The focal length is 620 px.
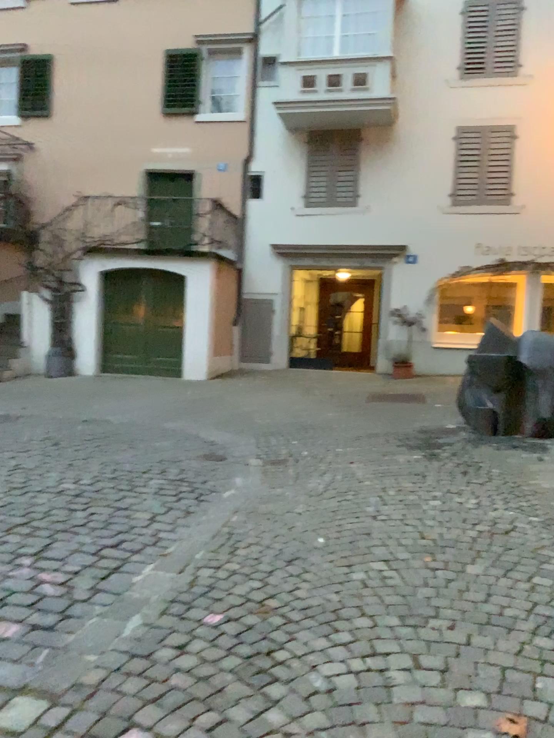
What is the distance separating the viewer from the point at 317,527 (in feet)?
12.6

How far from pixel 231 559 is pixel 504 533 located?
167cm

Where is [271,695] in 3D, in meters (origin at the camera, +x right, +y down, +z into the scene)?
(-0.02, 1.14, 2.10)

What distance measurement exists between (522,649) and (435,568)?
79 centimetres

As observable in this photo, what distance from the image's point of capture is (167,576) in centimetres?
307

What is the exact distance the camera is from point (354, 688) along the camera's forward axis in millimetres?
2137

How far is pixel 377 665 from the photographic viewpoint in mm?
2281

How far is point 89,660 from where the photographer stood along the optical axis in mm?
2320

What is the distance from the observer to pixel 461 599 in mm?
2842

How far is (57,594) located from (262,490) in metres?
2.02

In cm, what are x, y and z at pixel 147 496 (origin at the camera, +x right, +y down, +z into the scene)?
(-92, 96, 440)

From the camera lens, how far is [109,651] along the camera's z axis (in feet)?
7.81

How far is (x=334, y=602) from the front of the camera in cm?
281

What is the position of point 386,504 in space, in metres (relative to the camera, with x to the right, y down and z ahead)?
(0.77, 1.00, 4.28)

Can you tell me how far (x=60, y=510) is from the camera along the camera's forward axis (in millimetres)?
3977
